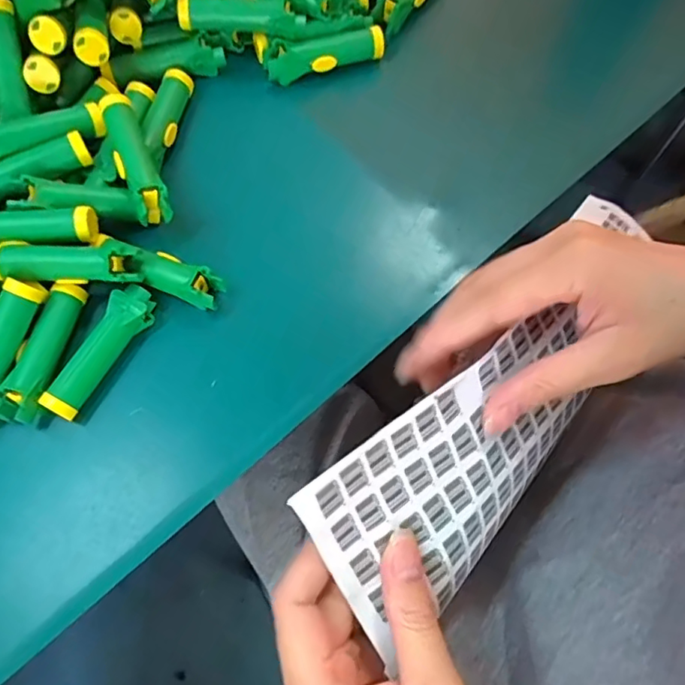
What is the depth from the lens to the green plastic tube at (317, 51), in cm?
37.3
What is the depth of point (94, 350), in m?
0.30
